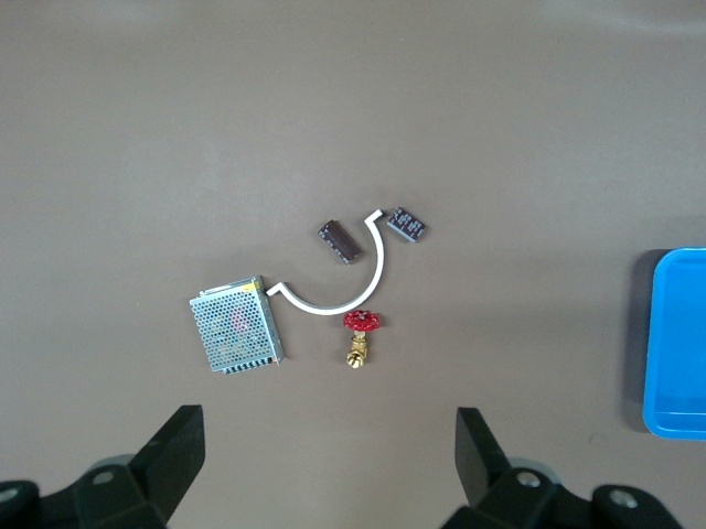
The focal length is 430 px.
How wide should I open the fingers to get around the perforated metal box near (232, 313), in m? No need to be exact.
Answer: ~0.10m
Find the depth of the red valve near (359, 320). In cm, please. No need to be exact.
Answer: ~59cm
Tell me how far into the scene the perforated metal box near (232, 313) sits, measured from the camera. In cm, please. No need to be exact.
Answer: ~60cm
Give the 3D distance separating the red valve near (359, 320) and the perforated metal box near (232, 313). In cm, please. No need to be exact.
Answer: ~18cm
